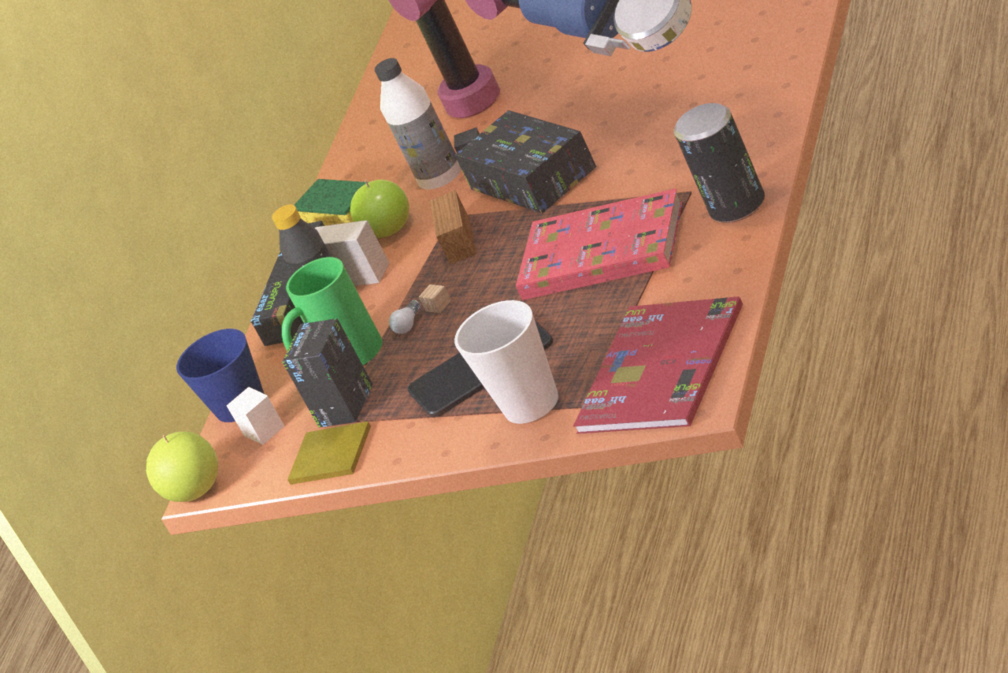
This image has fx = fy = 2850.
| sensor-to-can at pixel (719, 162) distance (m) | 3.1 |
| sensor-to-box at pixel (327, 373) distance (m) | 3.1 |
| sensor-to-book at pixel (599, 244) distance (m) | 3.2 |
